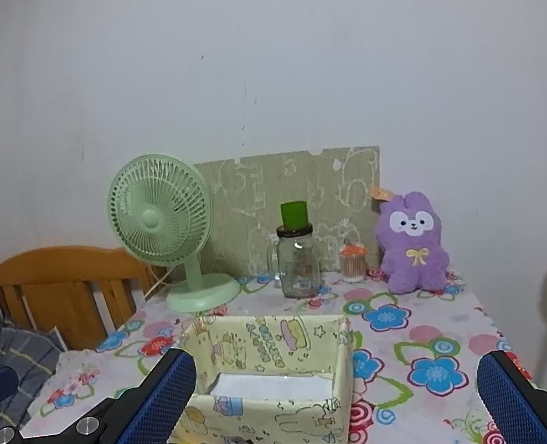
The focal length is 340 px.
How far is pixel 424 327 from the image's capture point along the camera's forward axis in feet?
1.592

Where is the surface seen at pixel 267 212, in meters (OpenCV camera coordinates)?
(-0.014, -0.023, 0.795)

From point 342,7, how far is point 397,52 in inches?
6.45

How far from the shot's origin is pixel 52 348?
2.914ft

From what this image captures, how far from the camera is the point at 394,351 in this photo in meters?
0.441

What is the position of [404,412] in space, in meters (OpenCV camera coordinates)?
(0.142, 0.216, 0.320)

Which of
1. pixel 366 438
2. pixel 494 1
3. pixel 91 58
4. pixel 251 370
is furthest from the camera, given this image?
pixel 91 58

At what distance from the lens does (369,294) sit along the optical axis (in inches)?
24.98

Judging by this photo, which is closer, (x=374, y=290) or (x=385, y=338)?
(x=385, y=338)

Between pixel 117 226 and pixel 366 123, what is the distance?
559mm

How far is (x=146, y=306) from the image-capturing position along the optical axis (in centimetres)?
73.4

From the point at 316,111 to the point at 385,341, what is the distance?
1.636 feet

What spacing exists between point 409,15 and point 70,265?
1.124m

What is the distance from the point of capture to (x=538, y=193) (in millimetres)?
643

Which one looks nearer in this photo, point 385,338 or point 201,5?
point 385,338

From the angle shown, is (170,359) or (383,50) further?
(383,50)

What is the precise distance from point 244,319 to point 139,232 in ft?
1.021

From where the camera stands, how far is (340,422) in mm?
246

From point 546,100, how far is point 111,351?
1094 millimetres

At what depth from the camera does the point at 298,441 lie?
261 millimetres

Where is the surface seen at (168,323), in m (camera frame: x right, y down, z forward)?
(-0.217, 0.195, 0.641)

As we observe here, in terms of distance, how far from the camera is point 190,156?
80.0 cm

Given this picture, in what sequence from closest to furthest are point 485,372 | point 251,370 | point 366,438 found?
point 485,372 < point 366,438 < point 251,370
